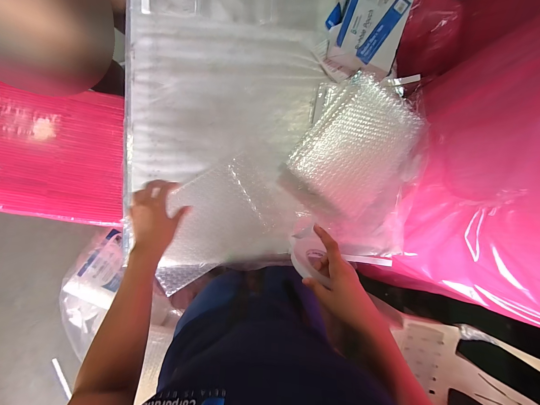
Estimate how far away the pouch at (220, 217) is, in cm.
51.6
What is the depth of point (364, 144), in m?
0.520
